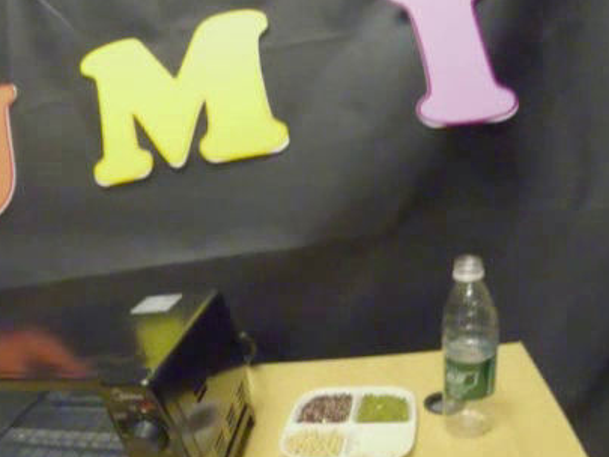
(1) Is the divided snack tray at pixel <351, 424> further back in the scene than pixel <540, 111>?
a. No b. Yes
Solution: a
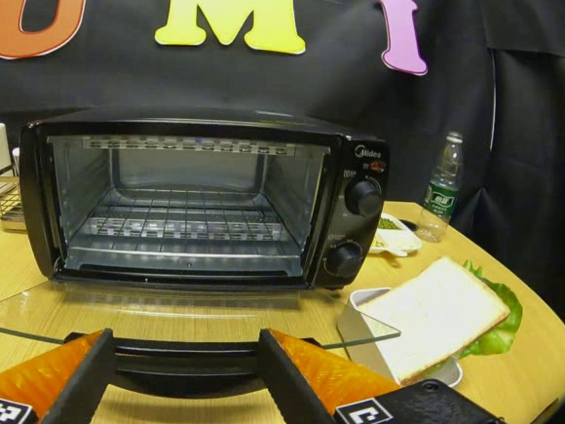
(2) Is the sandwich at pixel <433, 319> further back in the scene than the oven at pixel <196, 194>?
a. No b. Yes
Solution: a
